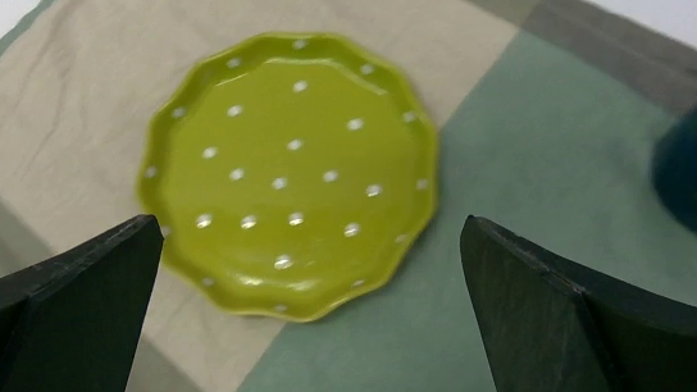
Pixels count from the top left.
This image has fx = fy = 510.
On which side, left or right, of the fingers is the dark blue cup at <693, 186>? From what I can see, right.
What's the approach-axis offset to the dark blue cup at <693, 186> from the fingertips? Roughly 8.1cm ahead of the tips.
